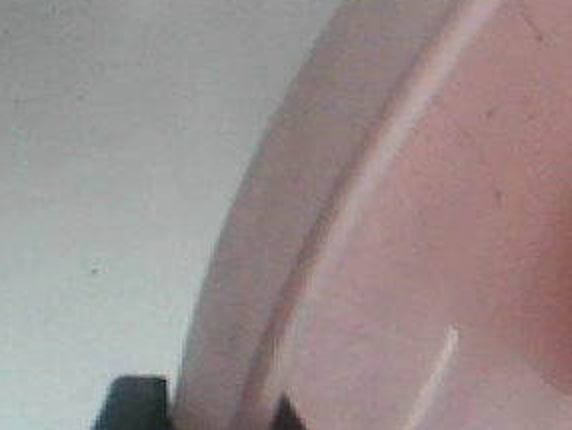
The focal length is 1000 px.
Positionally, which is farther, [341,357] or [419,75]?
[341,357]

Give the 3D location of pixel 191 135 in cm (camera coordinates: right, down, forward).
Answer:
(-2.3, -1.9, 23.6)

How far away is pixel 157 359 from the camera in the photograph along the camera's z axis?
0.25 m

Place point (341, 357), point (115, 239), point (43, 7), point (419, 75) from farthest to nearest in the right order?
1. point (115, 239)
2. point (43, 7)
3. point (341, 357)
4. point (419, 75)

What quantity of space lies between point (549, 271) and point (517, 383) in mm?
16

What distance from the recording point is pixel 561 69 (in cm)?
11.8

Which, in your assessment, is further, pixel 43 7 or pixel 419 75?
pixel 43 7

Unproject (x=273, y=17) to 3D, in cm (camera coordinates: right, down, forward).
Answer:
(-0.3, -4.8, 24.0)

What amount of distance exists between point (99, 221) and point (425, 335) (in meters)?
0.12

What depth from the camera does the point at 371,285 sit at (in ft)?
0.37

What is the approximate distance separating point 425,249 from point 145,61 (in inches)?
4.88

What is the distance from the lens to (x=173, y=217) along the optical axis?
0.786ft

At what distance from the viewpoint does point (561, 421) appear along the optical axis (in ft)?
0.47

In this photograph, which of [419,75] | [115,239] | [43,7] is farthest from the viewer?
[115,239]

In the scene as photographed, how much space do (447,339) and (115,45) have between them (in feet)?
0.40

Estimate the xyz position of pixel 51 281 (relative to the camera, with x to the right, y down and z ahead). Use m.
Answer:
(-0.054, 0.015, 0.226)

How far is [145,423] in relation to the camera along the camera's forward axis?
0.330 ft

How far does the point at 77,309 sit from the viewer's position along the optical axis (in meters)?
0.23

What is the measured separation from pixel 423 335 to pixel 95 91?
12.1 cm

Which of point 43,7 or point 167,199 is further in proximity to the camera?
point 167,199

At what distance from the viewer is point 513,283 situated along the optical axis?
0.13 metres

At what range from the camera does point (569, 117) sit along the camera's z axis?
4.81 inches
